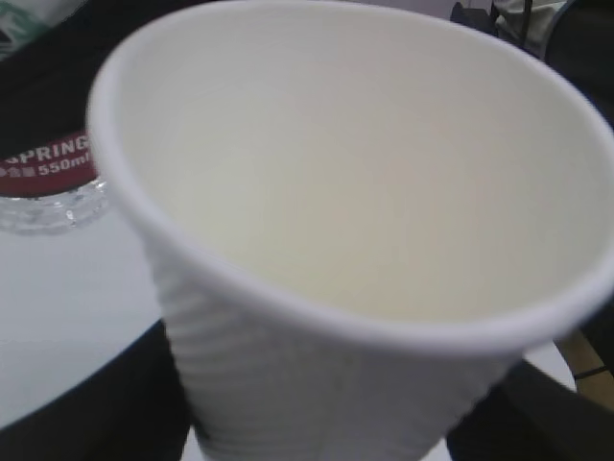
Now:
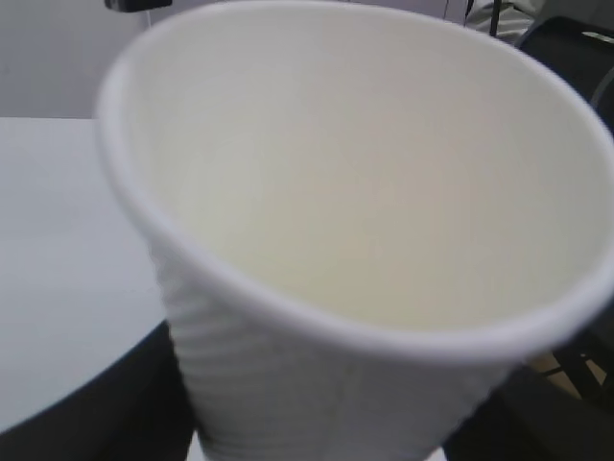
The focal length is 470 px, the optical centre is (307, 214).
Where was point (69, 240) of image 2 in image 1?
[89, 238]
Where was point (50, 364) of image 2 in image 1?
[68, 367]
